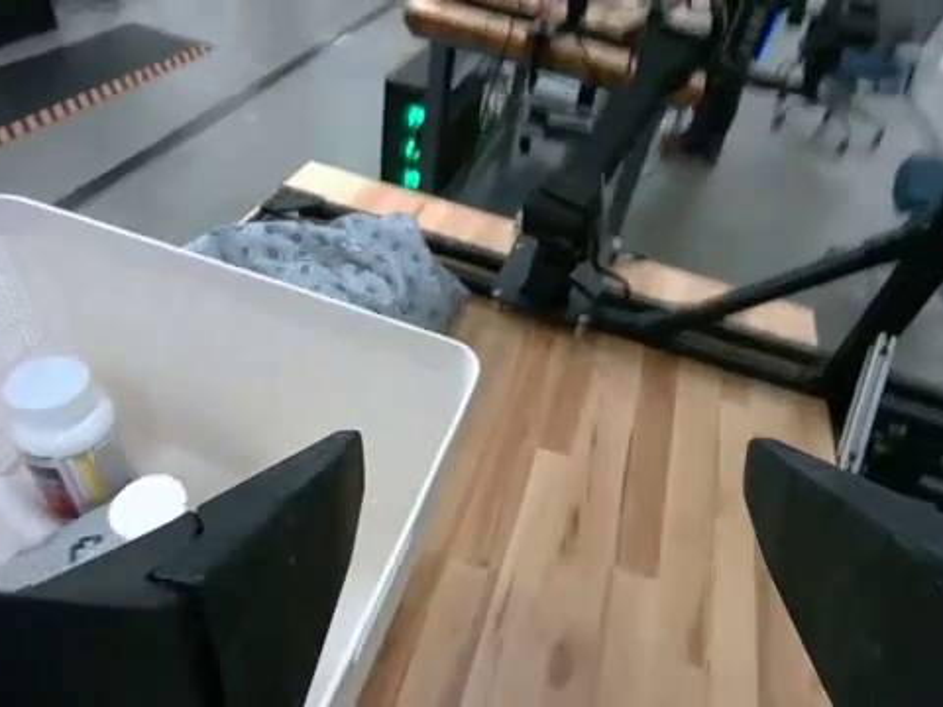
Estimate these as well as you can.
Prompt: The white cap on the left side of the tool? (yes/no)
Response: yes

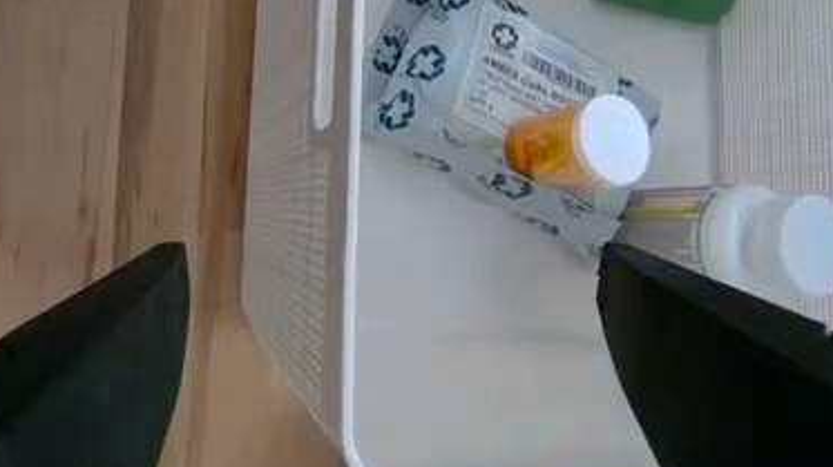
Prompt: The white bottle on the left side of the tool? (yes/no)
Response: no

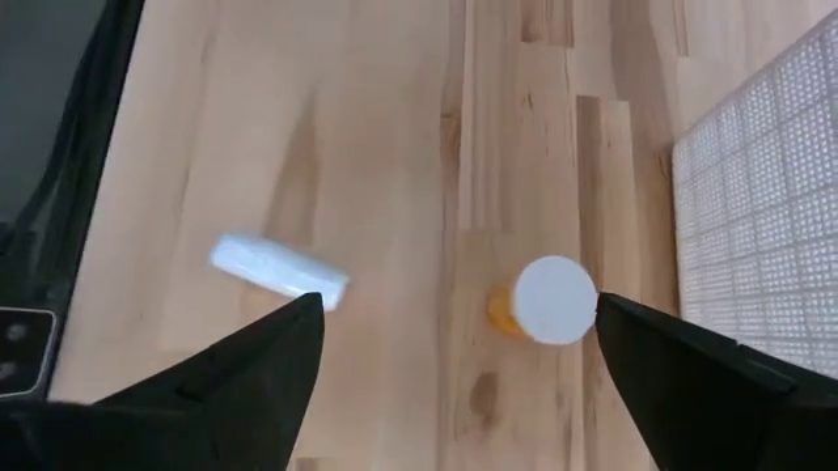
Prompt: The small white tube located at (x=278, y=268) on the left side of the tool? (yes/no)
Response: yes

